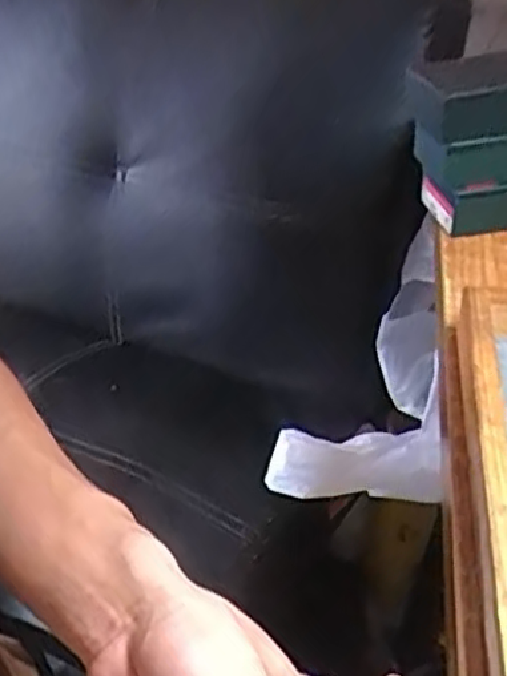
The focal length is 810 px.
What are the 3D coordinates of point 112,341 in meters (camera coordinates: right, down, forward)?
(-0.186, 0.005, 1.077)

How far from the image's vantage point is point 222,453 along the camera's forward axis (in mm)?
953

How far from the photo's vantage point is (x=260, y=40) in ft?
3.085

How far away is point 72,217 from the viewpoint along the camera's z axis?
1094 millimetres

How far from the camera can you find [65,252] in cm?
111.0

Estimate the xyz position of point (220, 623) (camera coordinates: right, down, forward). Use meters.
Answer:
(-0.014, 0.115, 0.318)

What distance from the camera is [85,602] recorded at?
1.113 feet

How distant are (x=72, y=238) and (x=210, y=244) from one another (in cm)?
19.4

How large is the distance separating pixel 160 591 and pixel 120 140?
2.629ft

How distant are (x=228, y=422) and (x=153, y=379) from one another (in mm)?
115

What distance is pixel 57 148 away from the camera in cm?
109.1

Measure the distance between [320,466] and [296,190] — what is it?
361mm

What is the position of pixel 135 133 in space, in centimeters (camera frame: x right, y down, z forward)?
(-14.6, -25.0, 103.5)

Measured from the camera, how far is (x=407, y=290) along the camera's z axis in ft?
3.017

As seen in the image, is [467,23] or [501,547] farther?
[467,23]

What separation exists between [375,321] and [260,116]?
27.7 cm

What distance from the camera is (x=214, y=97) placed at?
0.985 metres

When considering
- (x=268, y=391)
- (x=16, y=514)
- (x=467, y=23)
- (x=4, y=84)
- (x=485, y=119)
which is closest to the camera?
(x=16, y=514)

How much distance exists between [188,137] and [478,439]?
0.750m

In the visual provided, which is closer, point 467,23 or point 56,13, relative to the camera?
point 467,23

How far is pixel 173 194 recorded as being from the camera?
1.042 metres

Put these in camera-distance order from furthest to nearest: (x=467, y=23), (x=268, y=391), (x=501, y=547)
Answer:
(x=268, y=391), (x=467, y=23), (x=501, y=547)
